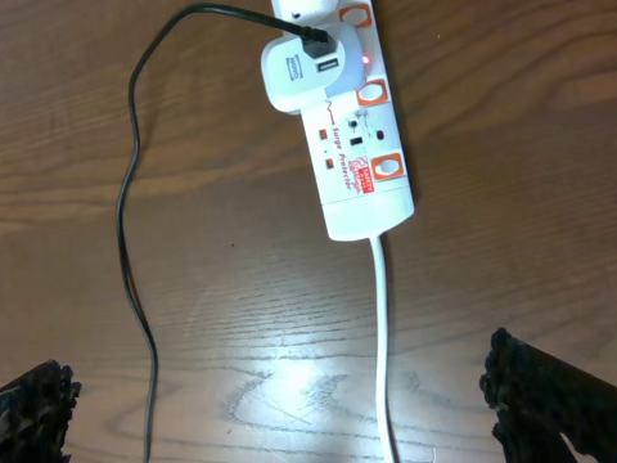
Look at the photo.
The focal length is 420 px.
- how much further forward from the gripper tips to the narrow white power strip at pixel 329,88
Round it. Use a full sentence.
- Projected onto the approach axis, the distance from the fingertips to the narrow white power strip at pixel 329,88 comes to 22cm.
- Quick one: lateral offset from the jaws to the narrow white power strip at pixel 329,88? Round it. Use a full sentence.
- The lateral offset of the narrow white power strip at pixel 329,88 from the gripper fingertips is 4cm right.
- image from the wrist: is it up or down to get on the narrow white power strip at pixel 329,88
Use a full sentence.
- In the wrist camera image, pointing straight at the narrow white power strip at pixel 329,88 requires the gripper to move up.
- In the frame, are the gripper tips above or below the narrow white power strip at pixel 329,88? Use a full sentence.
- In the frame, the gripper tips are below the narrow white power strip at pixel 329,88.
